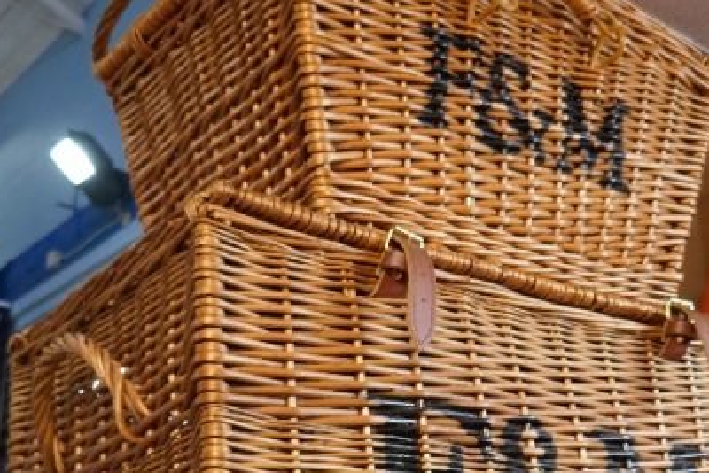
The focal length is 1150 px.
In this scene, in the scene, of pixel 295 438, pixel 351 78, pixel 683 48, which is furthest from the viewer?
pixel 683 48

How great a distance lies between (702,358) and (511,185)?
0.23 metres

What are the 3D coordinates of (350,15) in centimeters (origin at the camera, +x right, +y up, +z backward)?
(0, 17, -88)

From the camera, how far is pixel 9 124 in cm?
641

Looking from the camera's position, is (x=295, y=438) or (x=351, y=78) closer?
(x=295, y=438)

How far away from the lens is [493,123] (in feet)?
3.07

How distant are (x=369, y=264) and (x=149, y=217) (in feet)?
1.21

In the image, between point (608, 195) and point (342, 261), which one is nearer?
point (342, 261)

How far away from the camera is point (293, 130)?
862 millimetres

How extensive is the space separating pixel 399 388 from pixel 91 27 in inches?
205

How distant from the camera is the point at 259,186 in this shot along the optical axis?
904 mm

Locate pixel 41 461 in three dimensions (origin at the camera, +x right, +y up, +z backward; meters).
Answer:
(-0.26, -0.19, -0.98)

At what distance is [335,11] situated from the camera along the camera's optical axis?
876 millimetres

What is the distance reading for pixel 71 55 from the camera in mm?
5807

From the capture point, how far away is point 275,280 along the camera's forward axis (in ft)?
2.49

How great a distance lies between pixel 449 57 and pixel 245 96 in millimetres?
166

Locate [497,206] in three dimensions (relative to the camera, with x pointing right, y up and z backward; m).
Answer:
(0.12, 0.02, -0.92)

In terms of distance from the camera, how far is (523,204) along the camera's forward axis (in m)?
0.94

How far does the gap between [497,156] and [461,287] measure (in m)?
0.15

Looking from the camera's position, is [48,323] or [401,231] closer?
[401,231]

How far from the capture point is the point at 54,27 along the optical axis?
599 centimetres

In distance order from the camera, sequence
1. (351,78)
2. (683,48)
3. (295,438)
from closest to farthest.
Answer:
1. (295,438)
2. (351,78)
3. (683,48)

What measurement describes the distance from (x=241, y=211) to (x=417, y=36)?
0.24 metres
